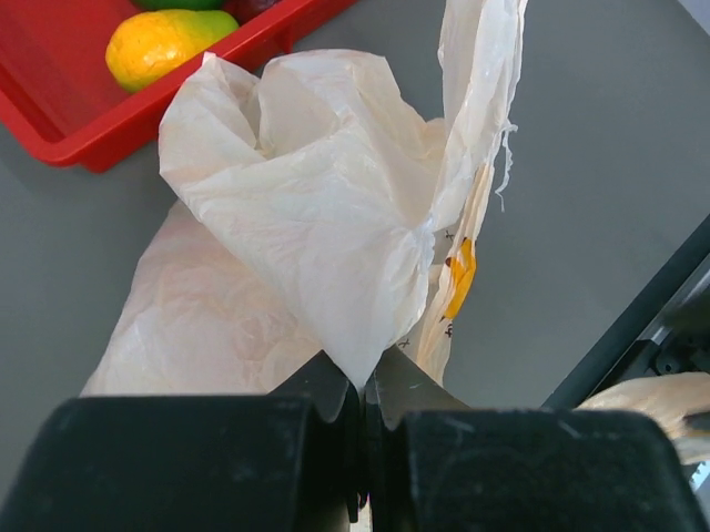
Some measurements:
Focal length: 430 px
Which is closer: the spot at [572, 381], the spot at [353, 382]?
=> spot at [353, 382]
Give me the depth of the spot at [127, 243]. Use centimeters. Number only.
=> 36.5
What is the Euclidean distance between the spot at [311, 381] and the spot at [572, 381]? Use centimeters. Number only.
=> 40.9
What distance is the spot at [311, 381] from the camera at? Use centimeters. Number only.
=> 9.1
